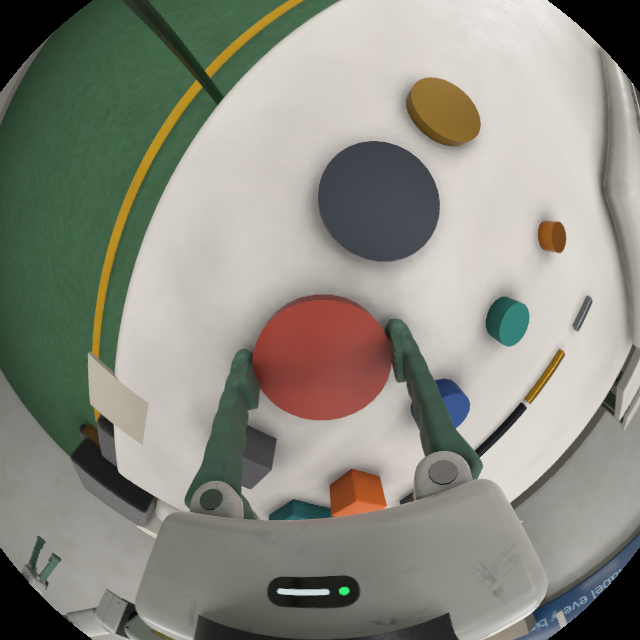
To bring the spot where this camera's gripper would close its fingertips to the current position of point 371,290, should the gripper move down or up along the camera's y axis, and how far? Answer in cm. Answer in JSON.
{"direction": "up", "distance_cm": 4.6}

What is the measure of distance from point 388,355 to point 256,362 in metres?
0.093

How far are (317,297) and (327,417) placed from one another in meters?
0.097

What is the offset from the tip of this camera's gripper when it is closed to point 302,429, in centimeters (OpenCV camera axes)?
(-1.7, 7.6, 2.9)

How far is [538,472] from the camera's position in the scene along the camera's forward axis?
1.007 ft

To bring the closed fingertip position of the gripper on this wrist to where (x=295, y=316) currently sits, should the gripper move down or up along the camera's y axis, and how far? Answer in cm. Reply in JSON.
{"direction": "up", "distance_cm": 2.8}

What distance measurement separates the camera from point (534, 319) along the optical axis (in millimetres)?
172

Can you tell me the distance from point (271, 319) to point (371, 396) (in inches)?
3.75

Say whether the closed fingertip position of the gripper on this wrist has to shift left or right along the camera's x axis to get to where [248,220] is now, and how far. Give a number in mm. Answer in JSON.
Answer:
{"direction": "left", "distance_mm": 49}

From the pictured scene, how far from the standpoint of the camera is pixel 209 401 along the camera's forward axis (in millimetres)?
193

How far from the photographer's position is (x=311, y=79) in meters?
0.108

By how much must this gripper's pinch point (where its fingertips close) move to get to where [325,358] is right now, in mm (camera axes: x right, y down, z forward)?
(3, 1, -14)

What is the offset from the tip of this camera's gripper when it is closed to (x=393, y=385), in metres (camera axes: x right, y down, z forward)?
(0.062, 0.030, 0.014)

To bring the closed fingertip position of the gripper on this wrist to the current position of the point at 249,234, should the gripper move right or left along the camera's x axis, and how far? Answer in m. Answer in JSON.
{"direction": "left", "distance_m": 0.048}

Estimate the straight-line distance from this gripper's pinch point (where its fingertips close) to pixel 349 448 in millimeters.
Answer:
116

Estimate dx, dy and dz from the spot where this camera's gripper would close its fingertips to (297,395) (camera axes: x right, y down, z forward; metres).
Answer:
(-0.018, 0.031, -0.004)

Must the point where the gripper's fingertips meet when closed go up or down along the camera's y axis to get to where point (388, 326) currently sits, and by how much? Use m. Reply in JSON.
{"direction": "up", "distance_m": 0.021}

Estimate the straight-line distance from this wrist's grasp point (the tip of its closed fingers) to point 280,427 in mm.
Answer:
88

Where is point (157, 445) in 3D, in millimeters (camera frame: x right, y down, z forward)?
(-206, 159, 221)

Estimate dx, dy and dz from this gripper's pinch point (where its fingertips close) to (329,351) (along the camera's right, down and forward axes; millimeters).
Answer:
(6, -4, -16)
